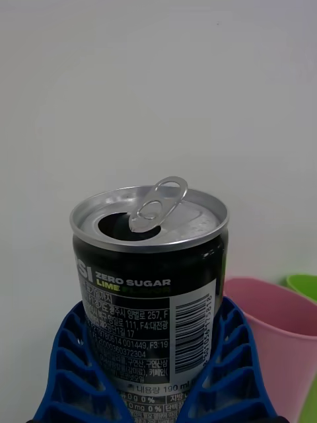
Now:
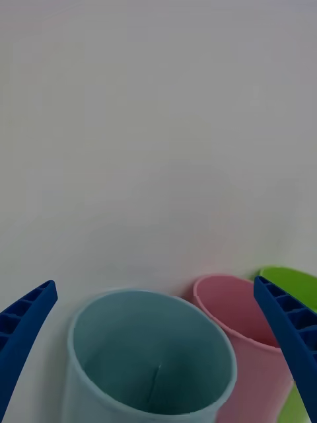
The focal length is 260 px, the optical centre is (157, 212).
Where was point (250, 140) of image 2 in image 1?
[267, 157]
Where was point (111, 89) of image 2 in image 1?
[149, 125]
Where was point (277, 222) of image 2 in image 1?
[301, 231]
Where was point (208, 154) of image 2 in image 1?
[229, 171]
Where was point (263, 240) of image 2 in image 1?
[288, 247]
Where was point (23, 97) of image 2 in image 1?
[90, 135]
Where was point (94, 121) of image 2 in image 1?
[138, 148]
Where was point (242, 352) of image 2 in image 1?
[262, 335]
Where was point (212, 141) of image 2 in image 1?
[232, 159]
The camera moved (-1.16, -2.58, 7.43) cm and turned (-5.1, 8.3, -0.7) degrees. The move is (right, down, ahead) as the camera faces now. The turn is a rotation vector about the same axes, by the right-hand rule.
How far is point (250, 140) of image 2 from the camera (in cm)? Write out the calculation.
In image 1: (267, 157)
Lens distortion: small
With the camera's turn undone = (267, 157) rotated by (5.1, -8.3, 0.7) degrees = (228, 137)
Parallax in x = 228 - 250 = -22 px
Pixels from centre = 228 - 157 = 71 px
Depth = (focal length * move right - pixels from centre * move ahead) / parallax = (260 * (-1.16) - 71 * 7.43) / (-22) = (-301.6 - 527.53) / (-22) = -829.13 / (-22) = 37.7 cm
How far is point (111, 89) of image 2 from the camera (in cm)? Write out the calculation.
In image 1: (149, 125)
Lens distortion: small
With the camera's turn undone = (149, 125) rotated by (5.1, -8.3, 0.7) degrees = (111, 96)
Parallax in y = 96 - 89 = 7 px, too small to triangulate
Estimated depth: about 24.5 cm
